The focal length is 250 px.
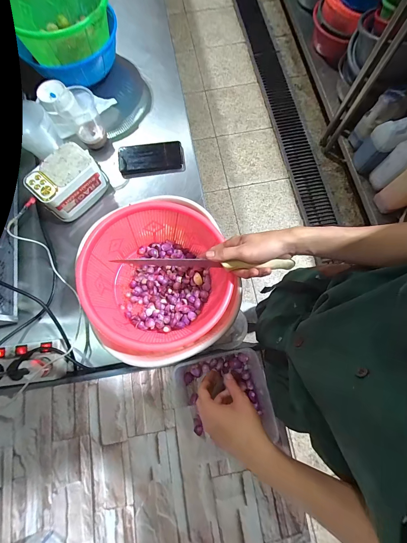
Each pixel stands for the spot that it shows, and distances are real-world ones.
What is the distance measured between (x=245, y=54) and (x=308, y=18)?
1.405 ft

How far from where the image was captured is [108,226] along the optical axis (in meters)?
0.435

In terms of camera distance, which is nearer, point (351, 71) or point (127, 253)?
point (127, 253)

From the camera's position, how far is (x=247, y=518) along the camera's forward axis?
0.436 meters

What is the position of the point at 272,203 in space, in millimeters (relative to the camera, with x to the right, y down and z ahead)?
(434, -429, 1550)

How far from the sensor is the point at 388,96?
1.153 metres

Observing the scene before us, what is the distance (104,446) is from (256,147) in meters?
1.730

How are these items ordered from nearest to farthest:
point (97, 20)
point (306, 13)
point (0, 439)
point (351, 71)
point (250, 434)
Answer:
point (250, 434) → point (0, 439) → point (97, 20) → point (351, 71) → point (306, 13)

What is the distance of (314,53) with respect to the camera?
5.403ft

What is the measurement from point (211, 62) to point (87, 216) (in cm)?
180.5

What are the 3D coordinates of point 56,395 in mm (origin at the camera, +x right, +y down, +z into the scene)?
(-293, 248, 492)

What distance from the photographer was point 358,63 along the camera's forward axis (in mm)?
1313

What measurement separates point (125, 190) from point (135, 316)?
0.339m

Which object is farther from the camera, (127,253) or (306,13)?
(306,13)

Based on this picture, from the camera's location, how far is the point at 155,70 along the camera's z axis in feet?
2.343

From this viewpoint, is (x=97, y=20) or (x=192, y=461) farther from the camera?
(x=97, y=20)

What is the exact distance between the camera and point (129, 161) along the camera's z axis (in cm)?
63.8

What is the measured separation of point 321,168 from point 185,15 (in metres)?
1.528

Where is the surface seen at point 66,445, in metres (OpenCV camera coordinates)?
(-0.261, 0.330, 0.468)

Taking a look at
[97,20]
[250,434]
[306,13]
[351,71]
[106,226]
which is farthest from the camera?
[306,13]

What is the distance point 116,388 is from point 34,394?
0.164 metres

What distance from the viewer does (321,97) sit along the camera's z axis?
1547mm

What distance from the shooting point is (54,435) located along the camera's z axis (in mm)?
473
